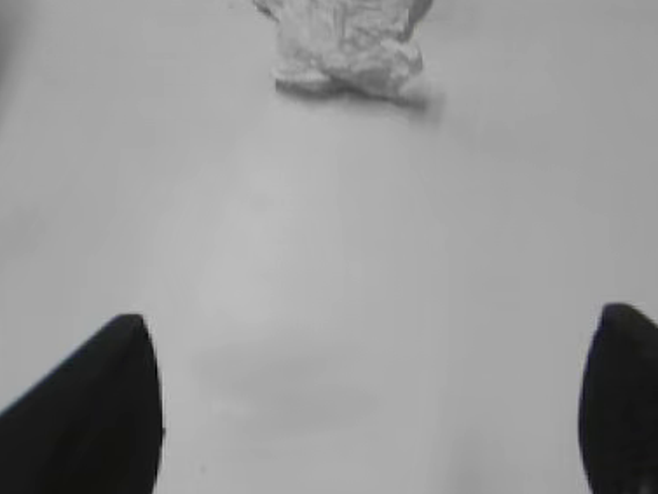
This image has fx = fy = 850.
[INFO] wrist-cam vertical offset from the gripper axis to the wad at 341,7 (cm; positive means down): -0.4
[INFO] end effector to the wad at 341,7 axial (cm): 23.4
